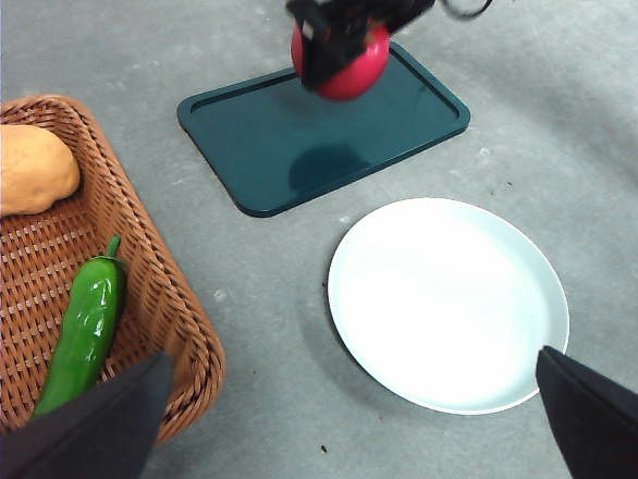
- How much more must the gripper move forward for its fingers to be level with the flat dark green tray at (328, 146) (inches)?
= 14.7
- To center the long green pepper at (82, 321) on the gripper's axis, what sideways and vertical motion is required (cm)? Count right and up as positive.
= -17.2, -8.3
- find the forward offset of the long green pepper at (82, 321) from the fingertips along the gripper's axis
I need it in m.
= 0.168
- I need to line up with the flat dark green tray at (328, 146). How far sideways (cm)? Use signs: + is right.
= -2.8
